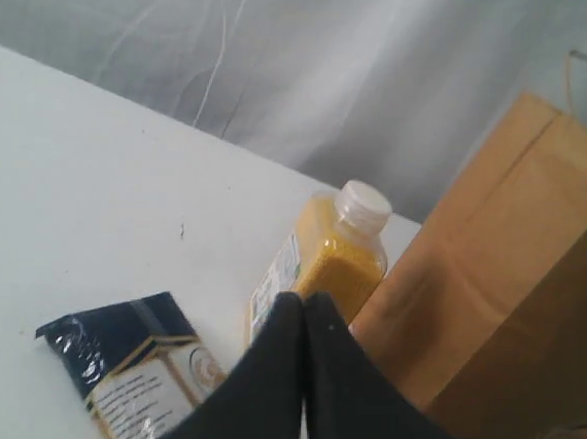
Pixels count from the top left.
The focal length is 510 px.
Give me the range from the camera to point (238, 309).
45.0 cm.
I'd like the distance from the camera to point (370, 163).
88.0 cm.
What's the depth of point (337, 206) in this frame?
36.3 cm.
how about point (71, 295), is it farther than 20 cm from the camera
Yes.
